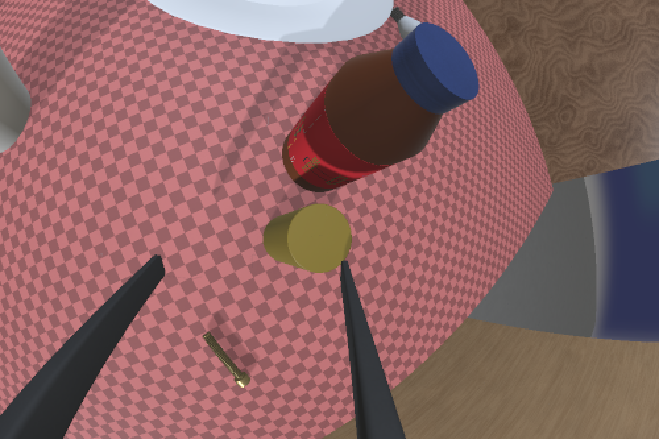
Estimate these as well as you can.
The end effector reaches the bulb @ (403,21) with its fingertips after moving 0.118 meters right, 0.158 meters up and 0.169 meters forward.
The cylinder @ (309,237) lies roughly 0.032 meters from the fingertips.
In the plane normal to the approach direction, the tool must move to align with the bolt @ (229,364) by 0.018 meters left and 0.071 meters down.
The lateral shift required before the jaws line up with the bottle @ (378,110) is 0.052 meters right.
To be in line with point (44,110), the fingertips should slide 0.157 meters left.
